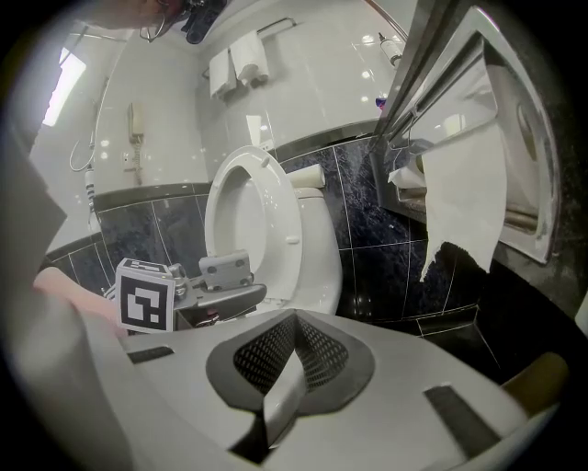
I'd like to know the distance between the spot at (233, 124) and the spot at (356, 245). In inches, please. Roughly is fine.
Taking depth into account, the spot at (233, 124) and the spot at (356, 245) are 32 inches apart.
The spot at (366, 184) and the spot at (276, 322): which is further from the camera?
For the spot at (366, 184) versus the spot at (276, 322), the deeper object is the spot at (366, 184).
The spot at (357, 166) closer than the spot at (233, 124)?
yes
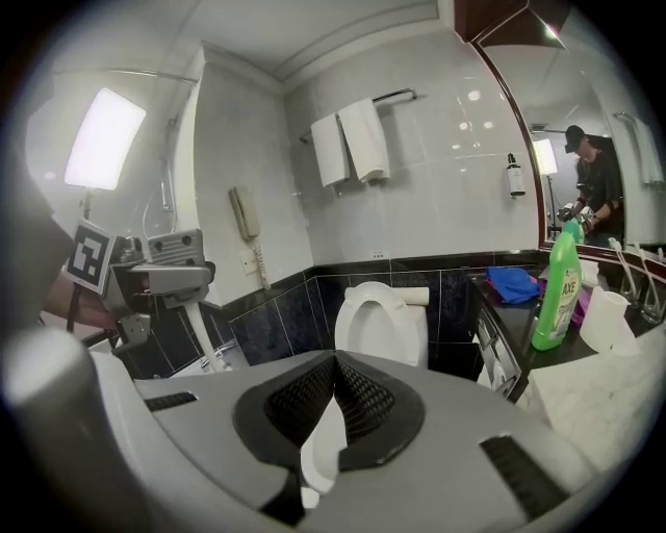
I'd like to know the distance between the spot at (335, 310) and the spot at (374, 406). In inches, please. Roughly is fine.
Taking depth into account, the spot at (335, 310) and the spot at (374, 406) are 37 inches apart.
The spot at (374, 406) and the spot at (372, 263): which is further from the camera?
For the spot at (374, 406) versus the spot at (372, 263), the deeper object is the spot at (372, 263).
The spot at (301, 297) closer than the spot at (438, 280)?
no
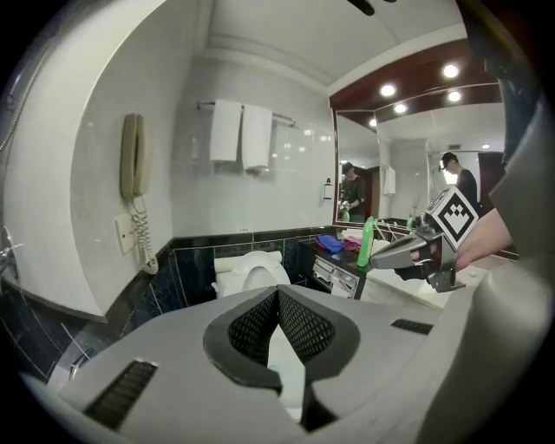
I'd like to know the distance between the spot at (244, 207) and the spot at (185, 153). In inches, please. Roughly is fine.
Taking depth into account, the spot at (244, 207) and the spot at (185, 153) are 18 inches apart.
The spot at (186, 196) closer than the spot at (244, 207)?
yes
